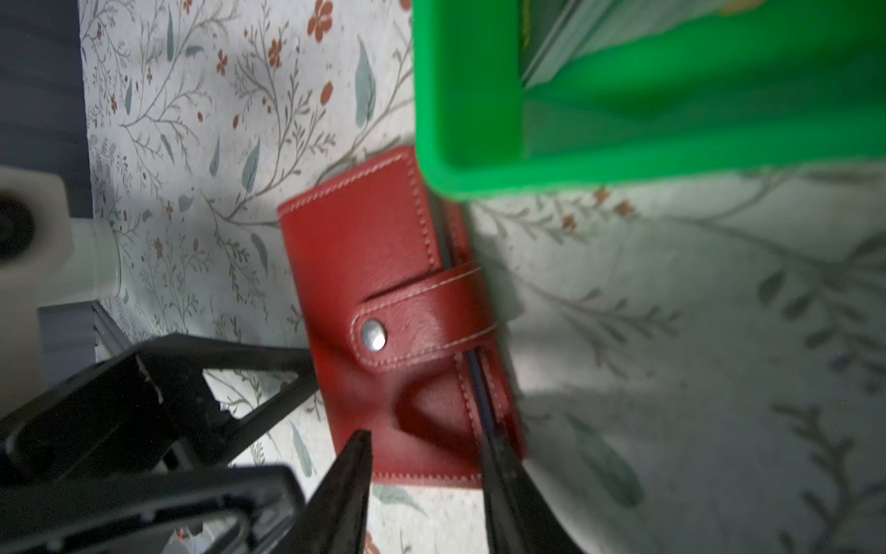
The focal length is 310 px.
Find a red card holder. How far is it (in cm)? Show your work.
Position in the image: (367, 250)
Edge pixels: (361, 165), (439, 485)
Size in the image = √((439 - 361)² + (485 - 165)²) = 329 px
Real size ≈ 10.2 cm
Distance from the camera = focal length × real size / size in the image = 310 × 10.2 / 329 = 9.6 cm
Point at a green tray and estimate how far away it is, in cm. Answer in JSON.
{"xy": [755, 89], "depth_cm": 6.2}
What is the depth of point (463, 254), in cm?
9.8
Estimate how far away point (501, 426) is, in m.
0.10
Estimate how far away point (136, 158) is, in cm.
29.1
